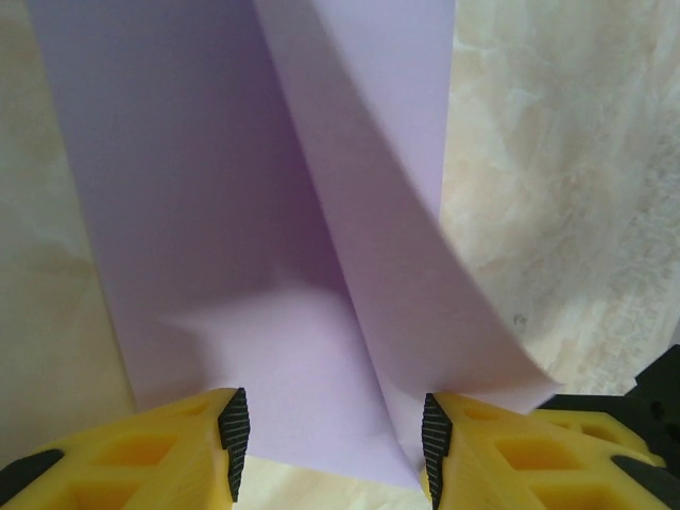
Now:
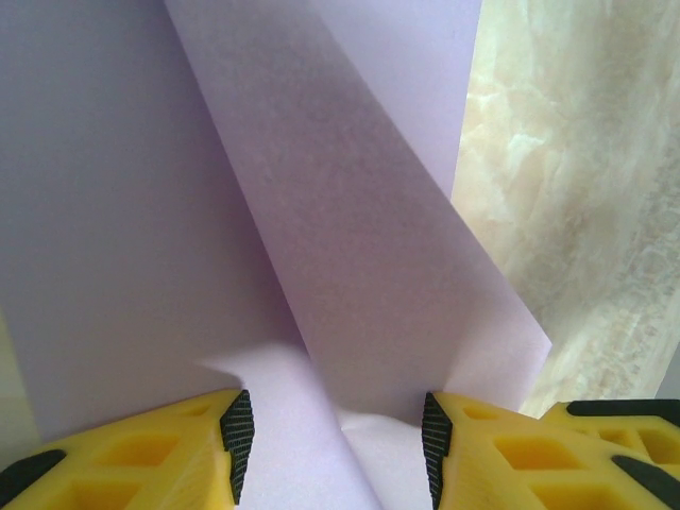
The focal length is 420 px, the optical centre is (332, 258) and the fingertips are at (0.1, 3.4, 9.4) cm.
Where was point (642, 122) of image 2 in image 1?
[630, 90]
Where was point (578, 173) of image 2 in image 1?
[572, 133]
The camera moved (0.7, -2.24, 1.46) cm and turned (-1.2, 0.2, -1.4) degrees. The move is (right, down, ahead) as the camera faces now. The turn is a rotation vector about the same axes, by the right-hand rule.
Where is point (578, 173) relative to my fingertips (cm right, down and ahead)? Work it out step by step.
Match in image 1: (572, 133)
Lens distortion: small
Without the rotation = (572, 133) rotated by (1.2, -0.2, 1.4) degrees = (575, 130)
Shift in y = 130 - 173 = -43 px
Pixels from centre = 130 - 258 = -128 px
Depth = (focal length * move down - pixels from centre * move ahead) / shift = (420 * (-2.24) - (-128) * 1.46) / (-43) = (-940.8 - (-186.88)) / (-43) = -753.92 / (-43) = 17.5 cm
Right of the camera: about 10.4 cm
Down from the camera: about -3.6 cm
Offset = (right, down, depth) - fingertips = (10.4, -3.6, 17.5) - (0.1, 3.4, 9.4) = (10.3, -7.0, 8.1) cm
Between the fingers? no
